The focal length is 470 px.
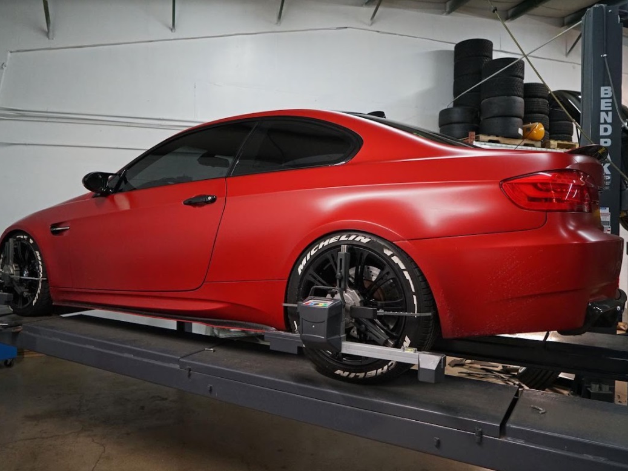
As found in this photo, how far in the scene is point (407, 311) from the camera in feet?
5.18

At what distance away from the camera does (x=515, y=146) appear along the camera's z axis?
17.9ft

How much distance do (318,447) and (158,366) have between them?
152cm

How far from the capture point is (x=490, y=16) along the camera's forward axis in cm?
723

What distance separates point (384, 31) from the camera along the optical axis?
664 cm

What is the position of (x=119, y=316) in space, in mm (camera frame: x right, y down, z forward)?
(-2190, 918, 5261)

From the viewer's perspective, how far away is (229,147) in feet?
7.39

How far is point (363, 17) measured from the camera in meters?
6.55

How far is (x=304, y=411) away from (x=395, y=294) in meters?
0.52

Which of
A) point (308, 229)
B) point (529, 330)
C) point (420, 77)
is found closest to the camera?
point (529, 330)

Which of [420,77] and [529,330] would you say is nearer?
[529,330]

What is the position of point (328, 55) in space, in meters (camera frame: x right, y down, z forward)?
(0.19, -2.41, 6.29)

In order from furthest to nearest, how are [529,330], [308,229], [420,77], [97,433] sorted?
1. [420,77]
2. [97,433]
3. [308,229]
4. [529,330]

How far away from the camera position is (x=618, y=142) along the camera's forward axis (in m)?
3.25

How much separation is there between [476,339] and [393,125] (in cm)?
112

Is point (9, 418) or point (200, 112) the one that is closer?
point (9, 418)

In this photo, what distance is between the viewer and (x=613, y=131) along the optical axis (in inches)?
127

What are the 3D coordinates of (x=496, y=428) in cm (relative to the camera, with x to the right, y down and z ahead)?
(51, 55, 133)

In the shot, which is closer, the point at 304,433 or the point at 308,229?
the point at 308,229

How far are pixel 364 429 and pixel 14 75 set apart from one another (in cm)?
533

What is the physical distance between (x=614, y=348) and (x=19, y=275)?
3341 millimetres

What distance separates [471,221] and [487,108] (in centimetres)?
465

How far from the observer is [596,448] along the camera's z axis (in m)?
1.21
